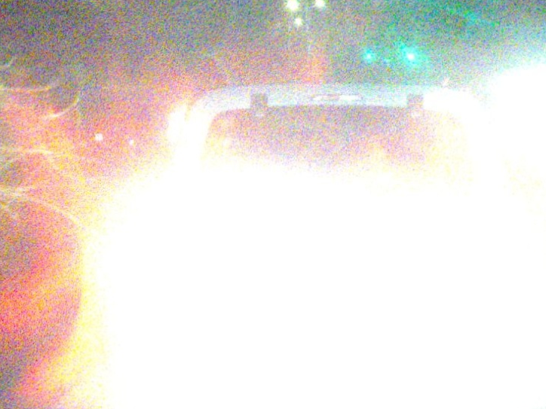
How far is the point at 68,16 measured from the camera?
11214mm

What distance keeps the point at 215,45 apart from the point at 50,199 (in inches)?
38.3

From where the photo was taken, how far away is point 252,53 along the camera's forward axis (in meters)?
11.3

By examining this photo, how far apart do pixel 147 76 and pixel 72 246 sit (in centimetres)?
81

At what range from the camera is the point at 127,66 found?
11.2 m

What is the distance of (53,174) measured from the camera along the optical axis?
11.2 metres

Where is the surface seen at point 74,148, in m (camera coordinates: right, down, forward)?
(-0.87, -0.25, 11.29)

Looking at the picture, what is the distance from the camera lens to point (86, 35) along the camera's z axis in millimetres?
11216

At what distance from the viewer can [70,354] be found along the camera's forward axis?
11.2m

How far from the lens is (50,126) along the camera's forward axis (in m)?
11.1

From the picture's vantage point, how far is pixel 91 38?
11243mm

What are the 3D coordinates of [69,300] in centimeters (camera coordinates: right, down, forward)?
(-88, 41, 1119)

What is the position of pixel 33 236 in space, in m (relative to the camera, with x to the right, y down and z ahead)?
(-1.04, 0.14, 11.24)

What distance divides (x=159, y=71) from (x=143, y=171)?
435 mm

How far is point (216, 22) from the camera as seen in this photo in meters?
11.2

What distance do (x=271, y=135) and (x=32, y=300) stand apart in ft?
4.12

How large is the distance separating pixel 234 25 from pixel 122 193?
87cm

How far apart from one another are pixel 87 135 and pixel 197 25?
68 centimetres
